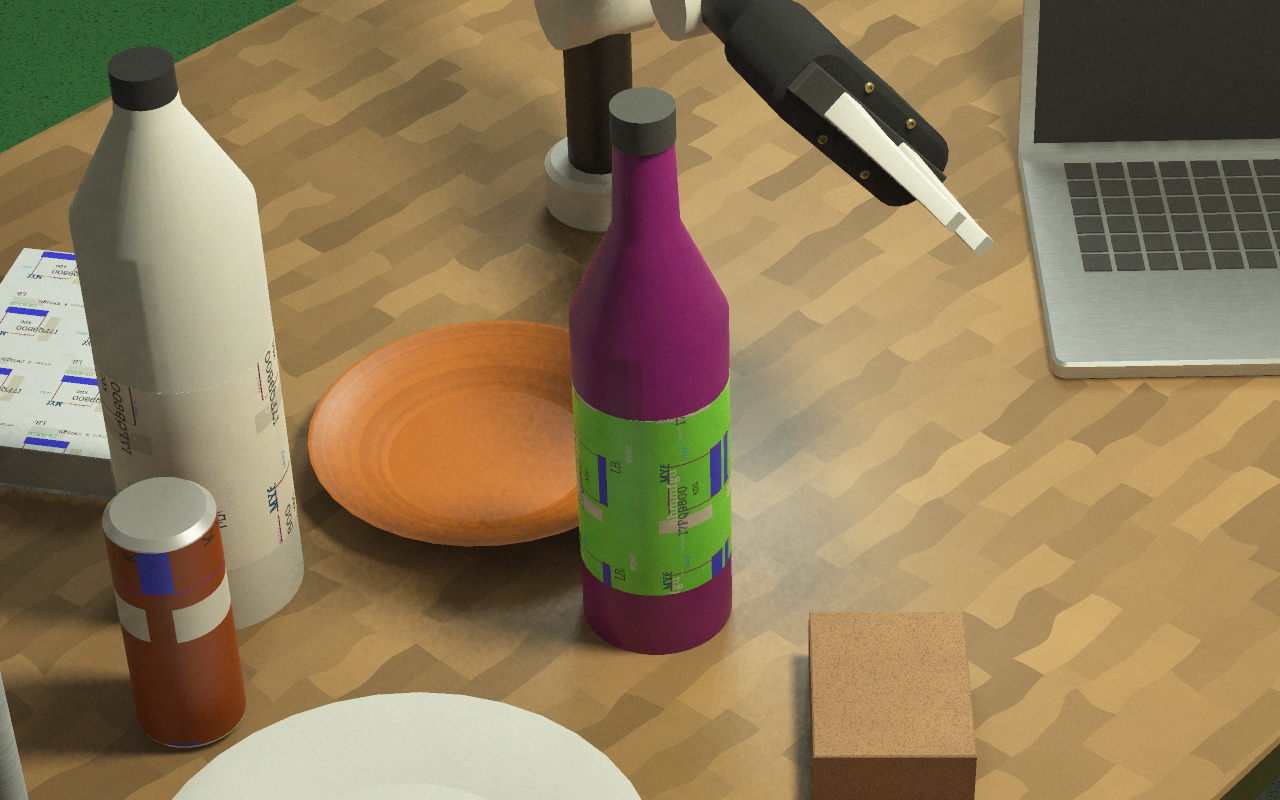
the plate at x=455, y=435 z distance from camera - 1.61 m
farthest of the bottle at x=651, y=405 and the spot at x=1040, y=25 - the spot at x=1040, y=25
depth separation the spot at x=247, y=458 to the spot at x=21, y=25 - 1.98 m
straight-line distance the plate at x=455, y=435 to the can at x=175, y=611 - 0.28 m
measured depth of the can at x=175, y=611 - 1.37 m
viewer distance to the spot at x=361, y=240 - 1.77 m
larger camera distance the spot at x=1070, y=391 or the spot at x=178, y=612 - the spot at x=1070, y=391
camera range to the spot at x=623, y=358 - 1.36 m
